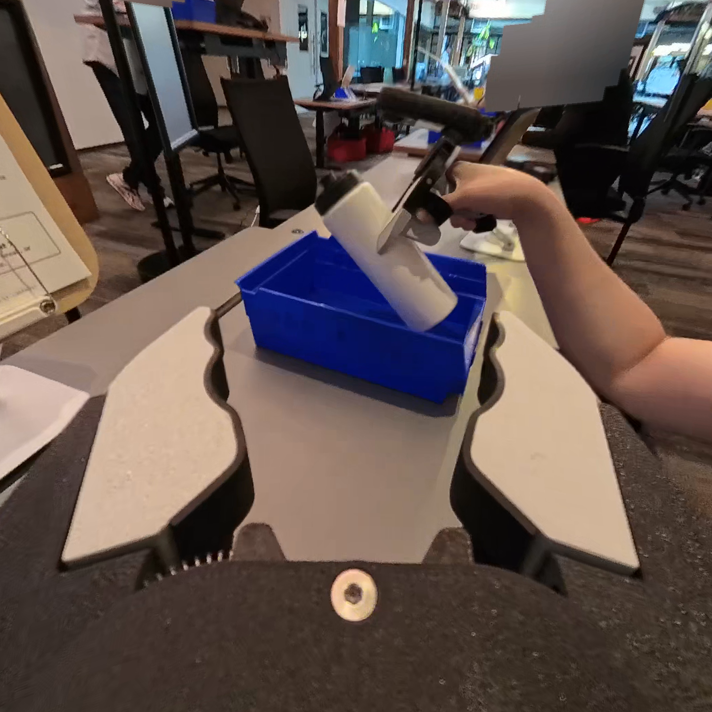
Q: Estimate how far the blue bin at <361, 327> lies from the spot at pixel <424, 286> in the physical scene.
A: 9.7 cm
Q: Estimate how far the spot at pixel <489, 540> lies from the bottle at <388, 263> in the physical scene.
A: 39.1 cm
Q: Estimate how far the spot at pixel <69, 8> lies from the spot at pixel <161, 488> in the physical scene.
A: 595.6 cm
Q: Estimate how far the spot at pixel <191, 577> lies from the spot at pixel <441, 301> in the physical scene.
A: 43.7 cm
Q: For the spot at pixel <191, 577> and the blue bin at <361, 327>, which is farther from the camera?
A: the blue bin at <361, 327>
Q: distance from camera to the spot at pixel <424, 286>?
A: 45.1 cm
